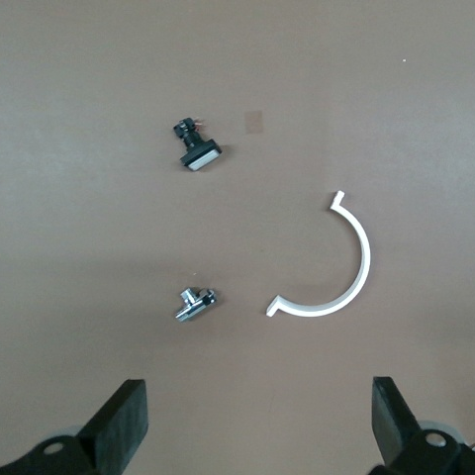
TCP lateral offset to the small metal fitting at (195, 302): 11.3 cm left
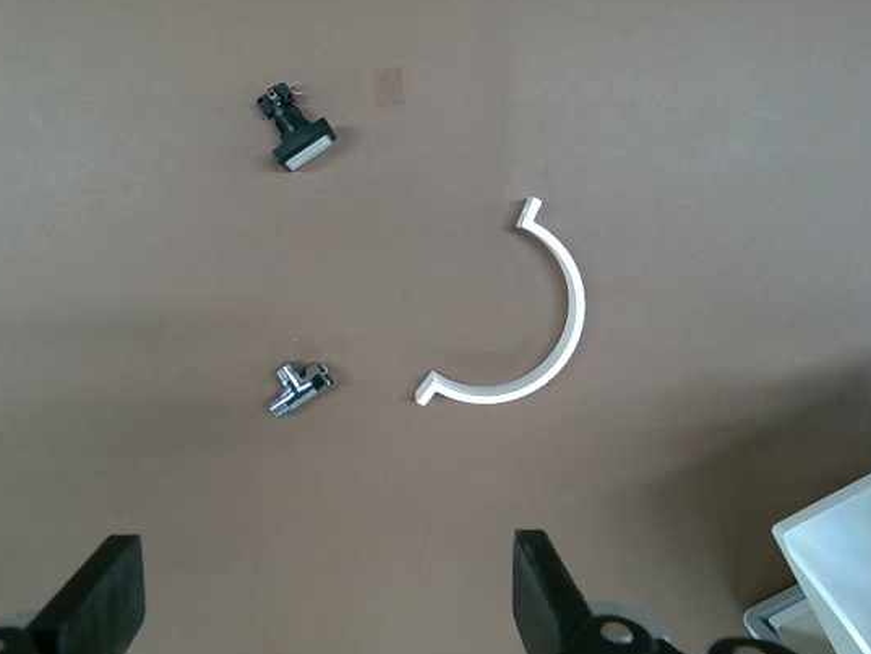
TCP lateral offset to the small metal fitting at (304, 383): 4.7 cm left
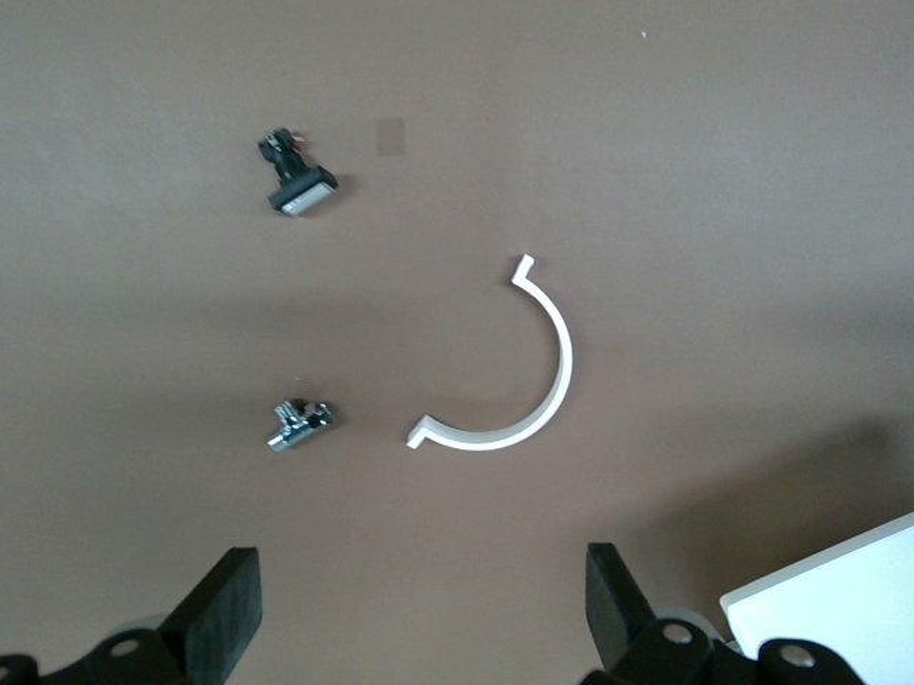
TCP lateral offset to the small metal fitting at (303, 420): 12.9 cm left
